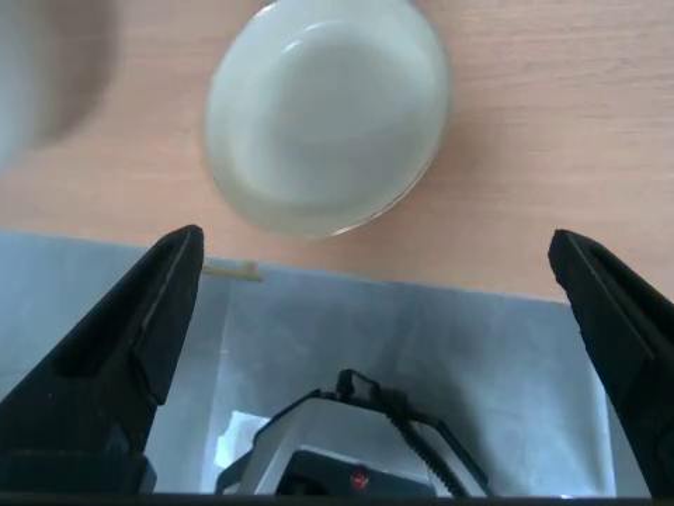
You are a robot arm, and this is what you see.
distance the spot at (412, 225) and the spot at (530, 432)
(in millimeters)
861

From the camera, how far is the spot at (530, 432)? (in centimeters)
93.3

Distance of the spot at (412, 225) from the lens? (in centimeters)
24.9

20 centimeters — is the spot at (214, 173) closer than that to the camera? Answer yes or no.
no

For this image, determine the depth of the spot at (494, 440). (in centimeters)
95.9

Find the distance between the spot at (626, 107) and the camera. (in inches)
8.5

